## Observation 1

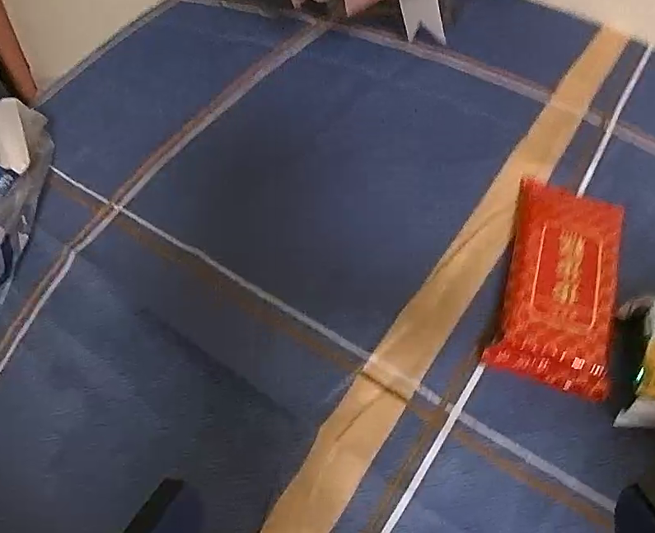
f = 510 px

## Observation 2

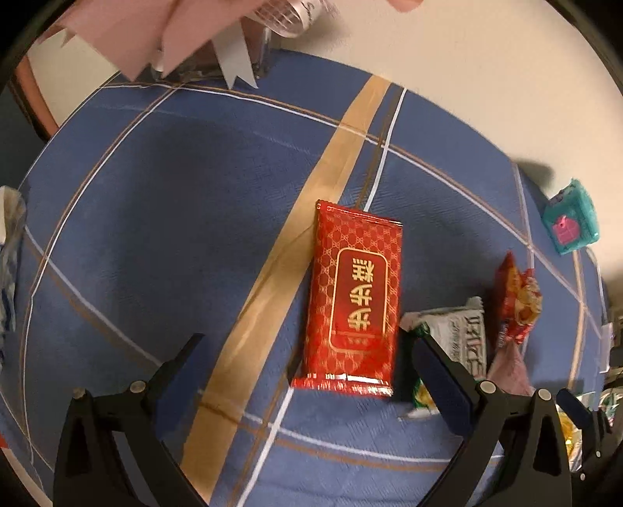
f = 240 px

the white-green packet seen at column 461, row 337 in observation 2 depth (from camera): 12 centimetres.
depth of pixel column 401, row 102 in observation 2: 21 centimetres.
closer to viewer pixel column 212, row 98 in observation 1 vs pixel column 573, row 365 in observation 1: Pixel column 573, row 365 in observation 1.
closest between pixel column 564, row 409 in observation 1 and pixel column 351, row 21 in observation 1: Pixel column 564, row 409 in observation 1.
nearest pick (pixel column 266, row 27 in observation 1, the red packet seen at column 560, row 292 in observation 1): The red packet seen at column 560, row 292 in observation 1.
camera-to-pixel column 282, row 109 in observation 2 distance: 18 centimetres.
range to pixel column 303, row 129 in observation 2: 17 centimetres.
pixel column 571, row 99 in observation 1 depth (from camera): 31 centimetres.
